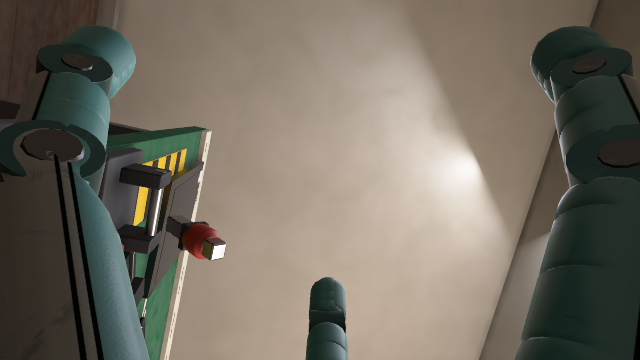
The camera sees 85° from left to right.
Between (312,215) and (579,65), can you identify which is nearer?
(579,65)

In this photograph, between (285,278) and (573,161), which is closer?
(573,161)

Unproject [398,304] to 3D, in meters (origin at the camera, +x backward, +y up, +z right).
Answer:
(-2.206, -0.787, 0.496)

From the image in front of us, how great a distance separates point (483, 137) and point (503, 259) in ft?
2.655

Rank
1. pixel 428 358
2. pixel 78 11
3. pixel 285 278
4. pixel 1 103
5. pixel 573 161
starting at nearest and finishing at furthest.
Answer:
pixel 573 161 < pixel 1 103 < pixel 78 11 < pixel 285 278 < pixel 428 358

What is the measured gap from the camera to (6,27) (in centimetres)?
116.8

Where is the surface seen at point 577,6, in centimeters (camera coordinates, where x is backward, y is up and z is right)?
(-201.2, 100.1, 148.6)

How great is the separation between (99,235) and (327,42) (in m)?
1.960

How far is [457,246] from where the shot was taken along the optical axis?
218.7cm

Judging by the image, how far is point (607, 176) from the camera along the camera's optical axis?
0.065 m

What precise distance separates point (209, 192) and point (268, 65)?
762 mm

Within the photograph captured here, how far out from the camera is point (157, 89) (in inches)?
71.13

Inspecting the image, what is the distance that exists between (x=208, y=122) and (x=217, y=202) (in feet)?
1.449

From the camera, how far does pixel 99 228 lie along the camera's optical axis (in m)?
0.063

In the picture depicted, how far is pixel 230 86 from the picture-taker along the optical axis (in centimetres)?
184.9

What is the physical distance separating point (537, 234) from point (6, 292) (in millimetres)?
2474

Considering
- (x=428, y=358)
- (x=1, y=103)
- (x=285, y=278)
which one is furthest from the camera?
(x=428, y=358)

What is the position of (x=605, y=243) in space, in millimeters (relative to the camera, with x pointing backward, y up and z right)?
(-56, -10, 46)

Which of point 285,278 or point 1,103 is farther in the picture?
point 285,278

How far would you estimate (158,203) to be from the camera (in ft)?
1.660

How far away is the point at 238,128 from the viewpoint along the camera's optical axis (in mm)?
1893

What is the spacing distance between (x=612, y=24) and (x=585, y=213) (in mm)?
2551

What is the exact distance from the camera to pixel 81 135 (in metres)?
0.076
